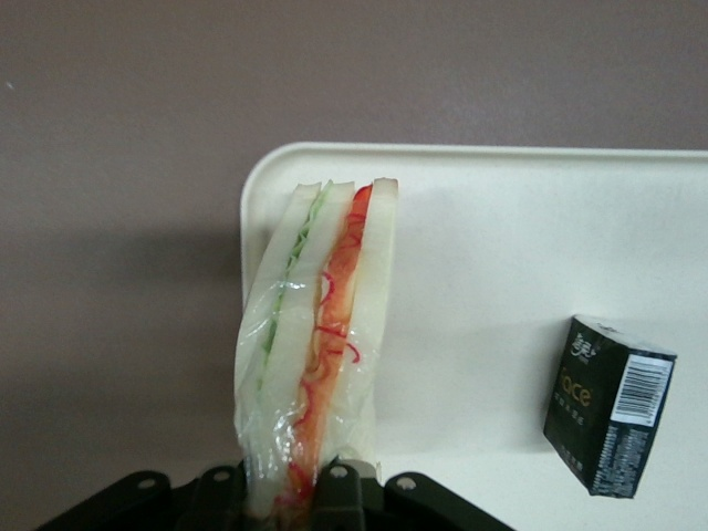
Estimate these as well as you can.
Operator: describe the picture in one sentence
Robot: A black gripper holds a plastic-wrapped sandwich over the left side of a white tray, with a small dark box with a barcode label lying to the right, all on a grey-brown surface.
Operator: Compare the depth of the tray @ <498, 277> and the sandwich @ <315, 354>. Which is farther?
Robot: The tray.
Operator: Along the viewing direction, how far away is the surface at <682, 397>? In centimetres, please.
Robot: 25.1 cm.
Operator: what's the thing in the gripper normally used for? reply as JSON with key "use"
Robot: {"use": "eating, as a snack or light meal"}
